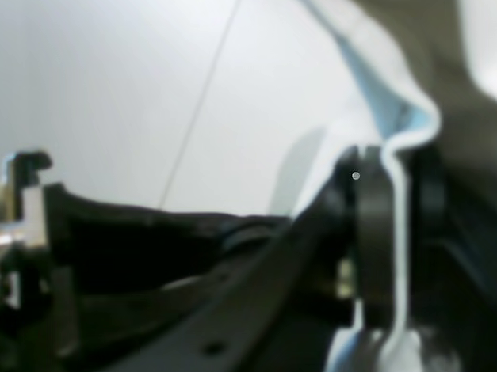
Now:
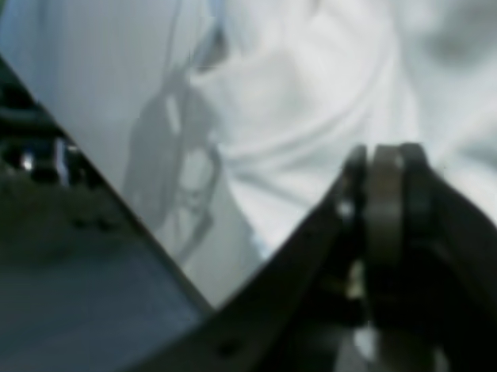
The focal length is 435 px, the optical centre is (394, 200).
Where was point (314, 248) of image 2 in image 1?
on the gripper
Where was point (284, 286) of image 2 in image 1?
on the gripper
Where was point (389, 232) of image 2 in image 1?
moved
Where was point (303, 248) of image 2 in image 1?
on the gripper
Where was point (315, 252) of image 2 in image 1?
on the gripper
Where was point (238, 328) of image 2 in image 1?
on the gripper
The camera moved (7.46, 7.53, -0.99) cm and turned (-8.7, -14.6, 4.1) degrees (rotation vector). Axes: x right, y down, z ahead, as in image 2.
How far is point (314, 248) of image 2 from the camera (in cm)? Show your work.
Match in image 1: it moves with the camera, so can't triangulate
Depth by eye ≈ 8.2 cm
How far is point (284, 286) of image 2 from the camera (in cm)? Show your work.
Match in image 1: it moves with the camera, so can't triangulate
Depth by eye ≈ 7.2 cm
